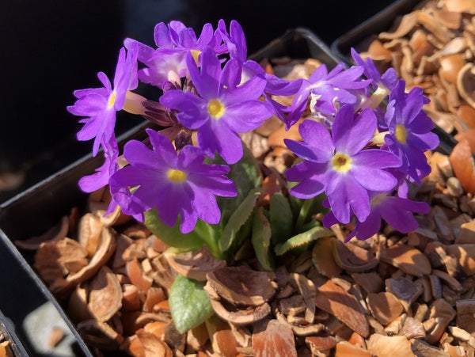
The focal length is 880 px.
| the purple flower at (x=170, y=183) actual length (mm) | 23 |
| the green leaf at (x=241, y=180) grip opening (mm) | 12 |
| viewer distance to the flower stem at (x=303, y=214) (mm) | 201 |
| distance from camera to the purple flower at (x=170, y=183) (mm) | 167 |
